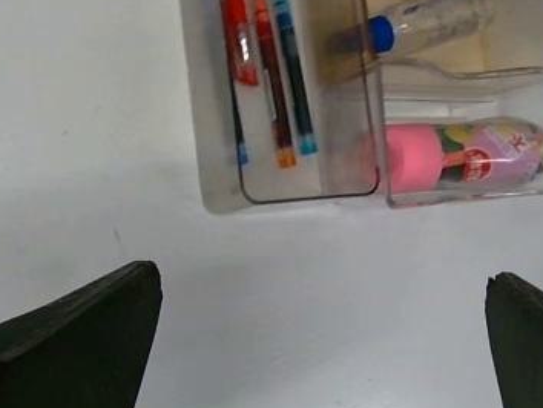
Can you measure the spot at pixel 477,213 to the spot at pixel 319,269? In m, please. roughly 0.134 metres
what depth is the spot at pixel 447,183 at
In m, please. roughly 0.362 metres
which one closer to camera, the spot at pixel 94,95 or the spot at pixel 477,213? the spot at pixel 94,95
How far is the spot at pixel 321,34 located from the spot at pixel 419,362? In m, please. roughly 0.215 metres
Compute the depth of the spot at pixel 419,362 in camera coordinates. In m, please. roughly 0.380 metres
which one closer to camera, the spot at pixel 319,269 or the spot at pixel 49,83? the spot at pixel 49,83
